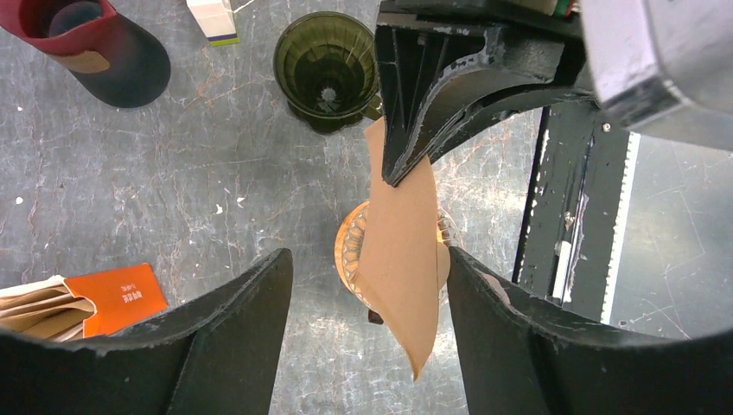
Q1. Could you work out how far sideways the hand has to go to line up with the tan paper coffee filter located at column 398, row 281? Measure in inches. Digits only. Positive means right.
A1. +0.6

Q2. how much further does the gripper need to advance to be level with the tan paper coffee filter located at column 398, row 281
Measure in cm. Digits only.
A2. 1.3

